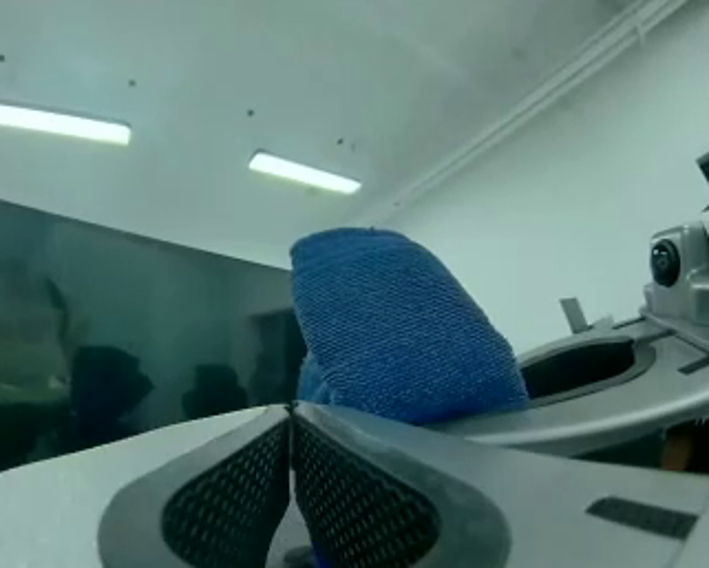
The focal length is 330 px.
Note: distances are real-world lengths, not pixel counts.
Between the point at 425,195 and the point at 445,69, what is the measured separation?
136.8 centimetres

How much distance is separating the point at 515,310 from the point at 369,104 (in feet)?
7.765

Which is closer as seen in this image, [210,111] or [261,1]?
[261,1]

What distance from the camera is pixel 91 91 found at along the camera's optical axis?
187.9cm

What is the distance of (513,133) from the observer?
9.987 feet

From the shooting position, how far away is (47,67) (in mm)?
1513

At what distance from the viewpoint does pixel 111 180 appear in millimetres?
2764

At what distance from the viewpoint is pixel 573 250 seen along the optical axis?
275.8cm

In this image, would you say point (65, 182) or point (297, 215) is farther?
point (297, 215)

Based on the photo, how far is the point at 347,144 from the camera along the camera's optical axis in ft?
11.325

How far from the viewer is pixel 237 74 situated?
2.267m

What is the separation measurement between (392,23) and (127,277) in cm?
286.4

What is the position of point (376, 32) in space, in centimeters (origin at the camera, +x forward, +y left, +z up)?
(225.4, -26.0, 198.1)

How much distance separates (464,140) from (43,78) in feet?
13.731

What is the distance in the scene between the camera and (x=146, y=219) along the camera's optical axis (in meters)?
3.162

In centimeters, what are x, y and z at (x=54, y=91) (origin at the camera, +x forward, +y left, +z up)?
(171.1, 235.5, 152.3)

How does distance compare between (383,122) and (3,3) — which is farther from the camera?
(383,122)

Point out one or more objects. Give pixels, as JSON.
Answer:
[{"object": "cloth", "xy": [405, 330]}]
